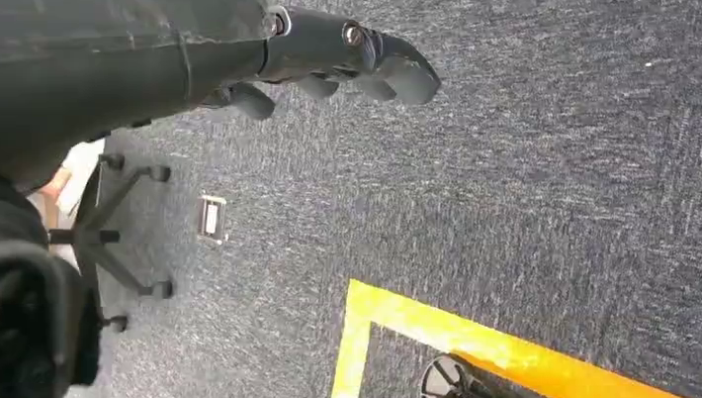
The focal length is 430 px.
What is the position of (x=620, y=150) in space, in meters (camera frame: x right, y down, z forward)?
(0.266, -0.047, 0.432)

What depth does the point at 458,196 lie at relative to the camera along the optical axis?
52.9 cm

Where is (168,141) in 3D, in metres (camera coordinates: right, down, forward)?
(-0.404, -0.128, 0.932)

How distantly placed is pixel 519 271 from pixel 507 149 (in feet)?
0.455

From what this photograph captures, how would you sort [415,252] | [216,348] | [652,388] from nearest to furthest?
[652,388] < [415,252] < [216,348]

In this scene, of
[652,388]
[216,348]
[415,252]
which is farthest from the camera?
[216,348]

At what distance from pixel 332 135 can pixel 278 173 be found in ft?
0.423

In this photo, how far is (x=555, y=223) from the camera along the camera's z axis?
0.462 m

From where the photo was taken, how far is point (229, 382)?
78.7 cm

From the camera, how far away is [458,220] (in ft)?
1.731

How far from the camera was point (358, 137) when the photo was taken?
0.622 metres

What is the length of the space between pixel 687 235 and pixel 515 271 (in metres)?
0.158

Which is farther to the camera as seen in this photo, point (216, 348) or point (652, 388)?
point (216, 348)

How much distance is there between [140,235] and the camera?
3.297ft

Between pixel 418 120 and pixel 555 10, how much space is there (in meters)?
0.189

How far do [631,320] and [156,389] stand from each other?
96.0 cm

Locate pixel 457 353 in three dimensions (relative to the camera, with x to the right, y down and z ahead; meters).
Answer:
(0.130, 0.190, 0.518)

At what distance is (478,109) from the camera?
1.705 ft

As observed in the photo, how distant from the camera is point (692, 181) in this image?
398 millimetres

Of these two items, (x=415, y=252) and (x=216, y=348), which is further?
(x=216, y=348)

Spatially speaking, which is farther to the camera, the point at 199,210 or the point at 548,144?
the point at 199,210

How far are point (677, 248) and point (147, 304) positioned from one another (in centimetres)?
99.6

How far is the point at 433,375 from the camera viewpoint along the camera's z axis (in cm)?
52.7
